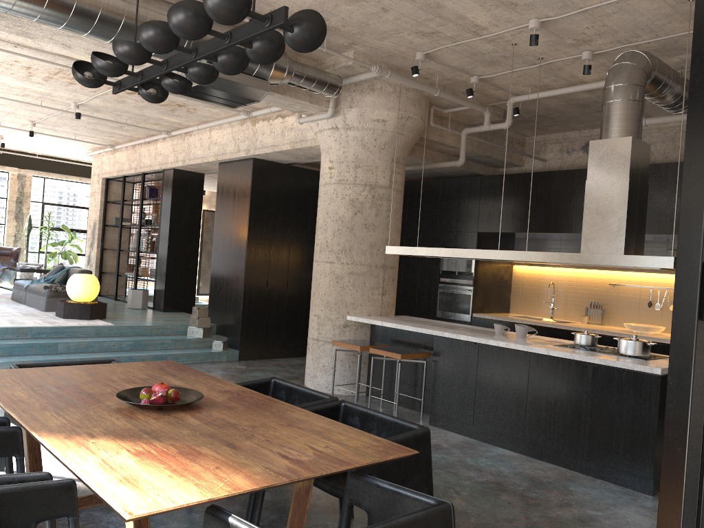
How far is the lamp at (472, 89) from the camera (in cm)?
695.9
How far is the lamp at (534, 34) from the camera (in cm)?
530.1
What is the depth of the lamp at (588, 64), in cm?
594.4
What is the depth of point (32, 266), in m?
11.415
